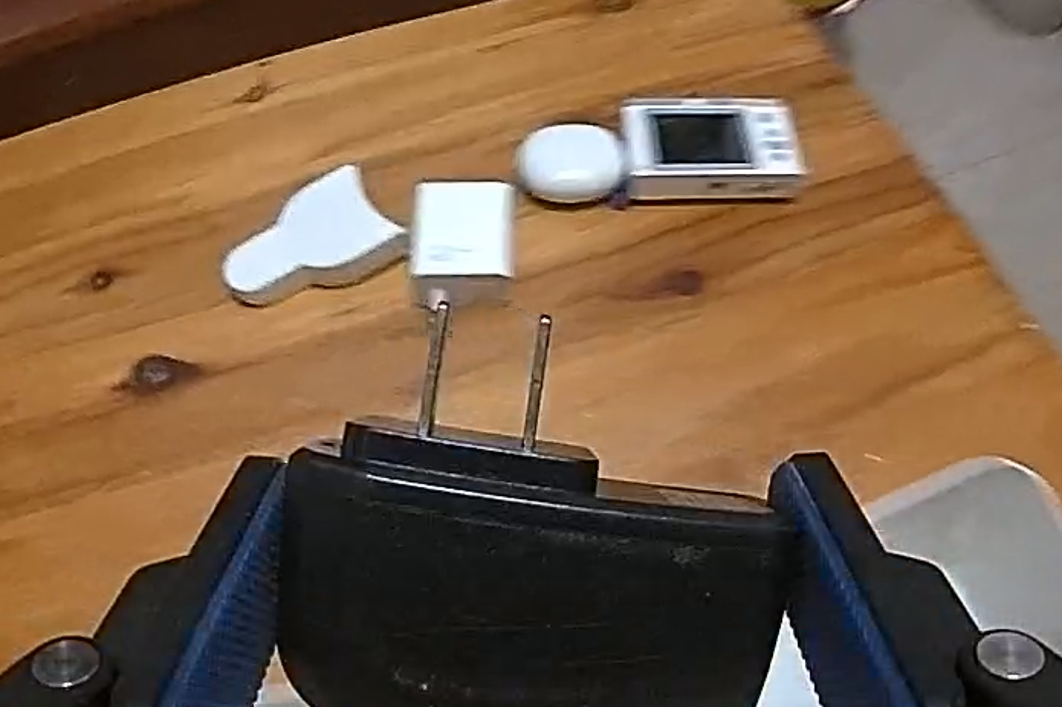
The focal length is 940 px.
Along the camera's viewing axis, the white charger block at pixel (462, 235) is 17 in out.
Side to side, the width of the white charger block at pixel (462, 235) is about 2 in.
